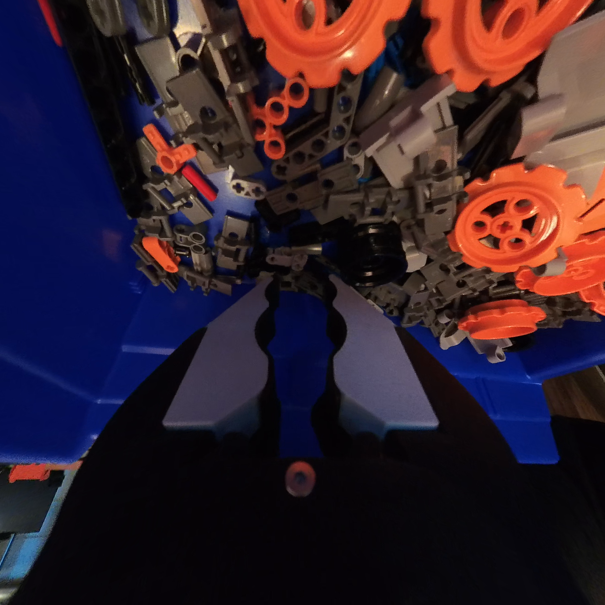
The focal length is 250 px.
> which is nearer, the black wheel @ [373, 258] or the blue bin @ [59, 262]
blue bin
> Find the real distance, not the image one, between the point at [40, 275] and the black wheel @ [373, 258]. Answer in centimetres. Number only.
12.3
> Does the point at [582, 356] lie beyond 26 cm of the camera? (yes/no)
No.
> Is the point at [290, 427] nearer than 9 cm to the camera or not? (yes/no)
No.
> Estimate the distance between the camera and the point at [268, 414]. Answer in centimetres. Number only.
7.4
